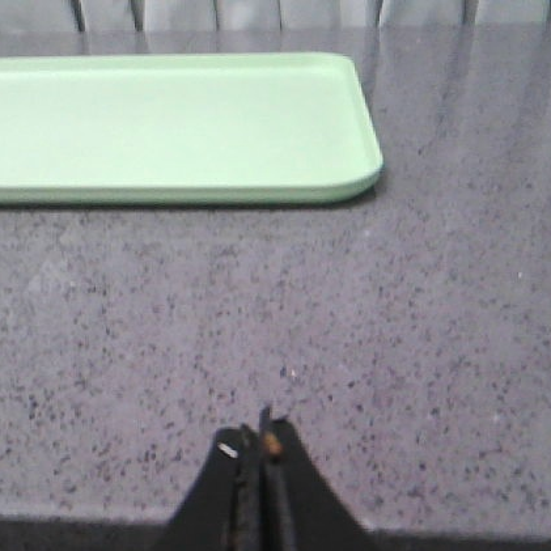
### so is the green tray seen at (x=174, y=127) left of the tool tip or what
Yep.

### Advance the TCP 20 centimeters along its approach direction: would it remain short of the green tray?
Yep.

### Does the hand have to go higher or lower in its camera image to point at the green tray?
Up.

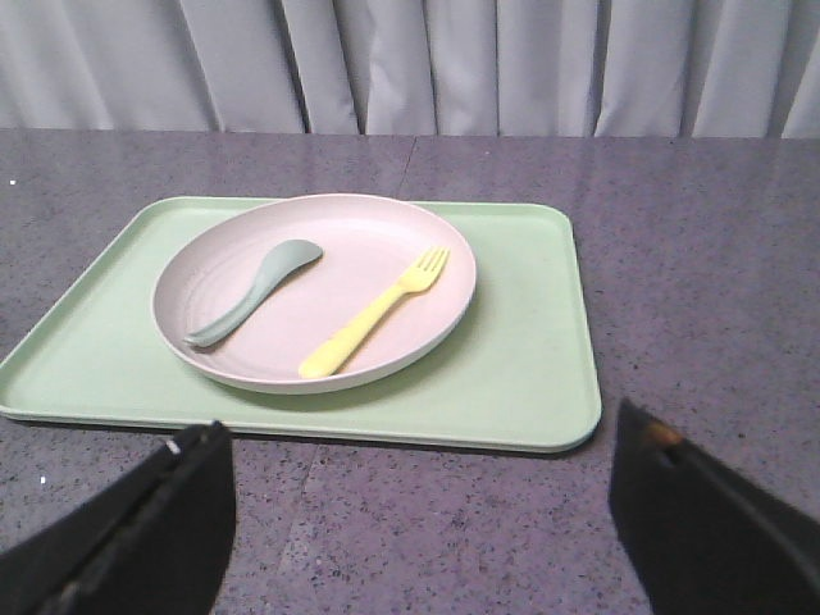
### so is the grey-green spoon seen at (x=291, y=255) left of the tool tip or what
Yep.

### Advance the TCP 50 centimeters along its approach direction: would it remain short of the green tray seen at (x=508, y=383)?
Nope.

